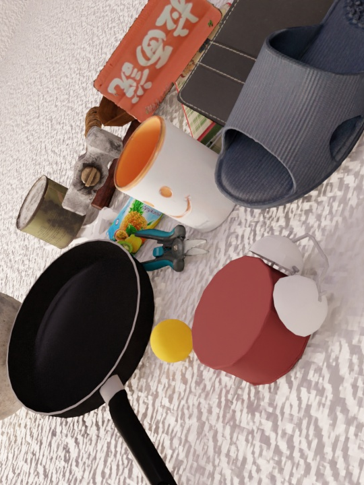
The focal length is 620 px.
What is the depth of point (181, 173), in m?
0.587
